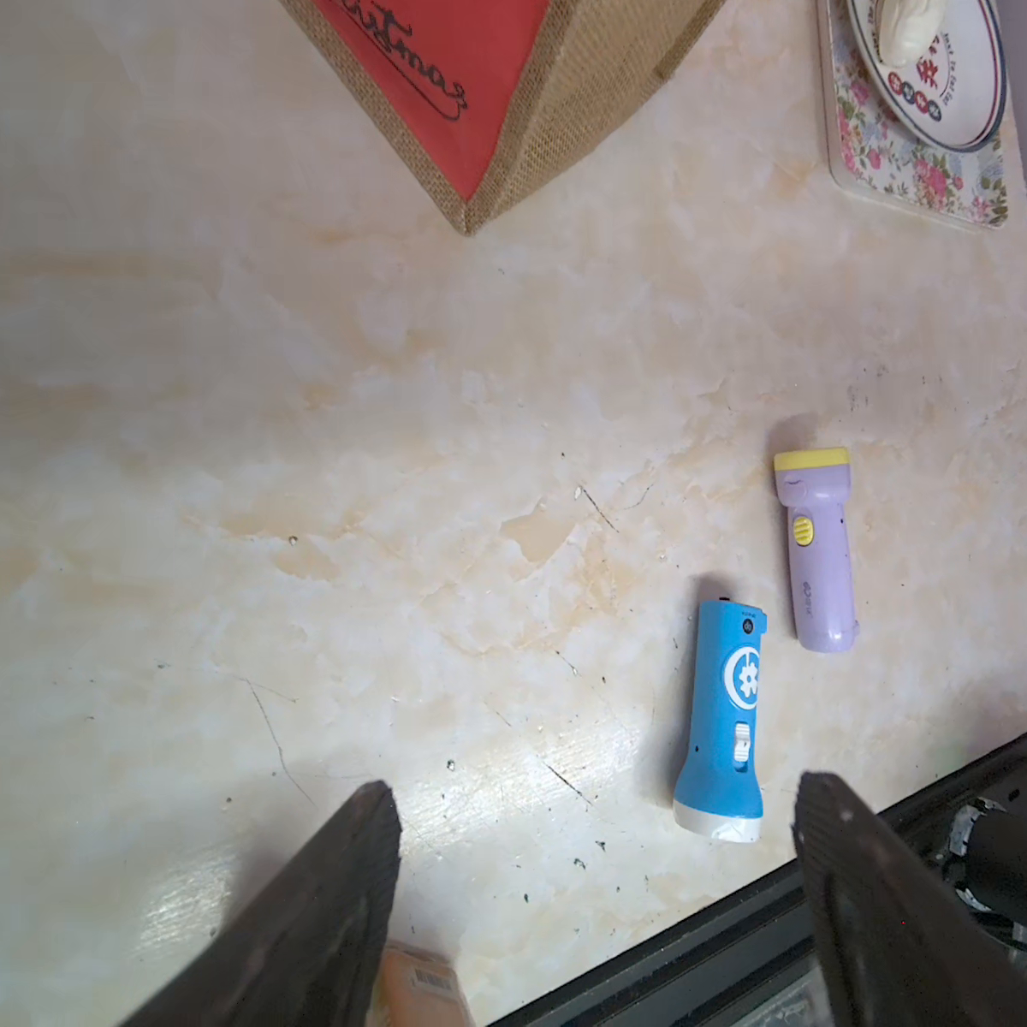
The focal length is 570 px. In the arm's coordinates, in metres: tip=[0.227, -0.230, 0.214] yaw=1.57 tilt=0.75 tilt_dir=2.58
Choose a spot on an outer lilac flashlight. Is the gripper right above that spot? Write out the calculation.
Outer lilac flashlight: pixel (810, 472)
Spot straight below the gripper: (405, 665)
Error right in the picture: about 0.231 m
Error up in the picture: about 0.099 m
Picture right, in the arm's axes = (cos(yaw), sin(yaw)) = (cos(1.57), sin(1.57)) = (0.001, 1.000)
Picture up, in the arm's axes = (-sin(yaw), cos(yaw)) = (-1.000, 0.001)
Move = error right * picture right + error up * picture up = 0.231 * (0.001, 1.000) + 0.099 * (-1.000, 0.001) = (-0.099, 0.231) m
Goal = tip + move = (0.227, -0.230) + (-0.099, 0.231) = (0.128, 0.001) m
Distance to move = sqrt((-0.099)^2 + 0.231^2) = 0.251 m
Lined up (within 0.02 m)? 0.251 >= 0.02, so no
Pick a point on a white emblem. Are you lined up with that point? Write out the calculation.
White emblem: pixel (742, 668)
Spot straight below the gripper: (405, 665)
Error right in the picture: about 0.179 m
Error up in the picture: about -0.009 m
Picture right, in the arm's axes = (cos(yaw), sin(yaw)) = (cos(1.57), sin(1.57)) = (0.001, 1.000)
Picture up, in the arm's axes = (-sin(yaw), cos(yaw)) = (-1.000, 0.001)
Move = error right * picture right + error up * picture up = 0.179 * (0.001, 1.000) + (-0.009) * (-1.000, 0.001) = (0.009, 0.179) m
Goal = tip + move = (0.227, -0.230) + (0.009, 0.179) = (0.236, -0.051) m
Distance to move = sqrt(0.009^2 + 0.179^2) = 0.179 m
Lined up (within 0.02 m)? 0.179 >= 0.02, so no
